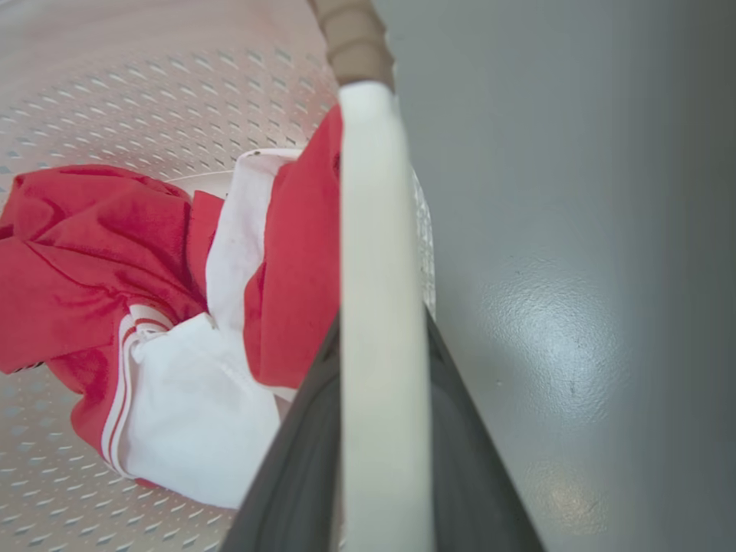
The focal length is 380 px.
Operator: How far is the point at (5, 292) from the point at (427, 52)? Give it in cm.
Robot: Somewhere around 29.0 cm.
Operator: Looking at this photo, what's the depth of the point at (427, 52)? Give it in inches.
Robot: That's 10.3 in.
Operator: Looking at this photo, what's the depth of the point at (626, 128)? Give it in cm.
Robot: 21.6 cm or so.
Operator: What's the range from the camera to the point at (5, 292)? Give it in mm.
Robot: Somewhere near 182 mm.
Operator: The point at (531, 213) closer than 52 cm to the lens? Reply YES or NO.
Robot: YES
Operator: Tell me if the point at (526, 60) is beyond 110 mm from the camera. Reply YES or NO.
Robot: YES
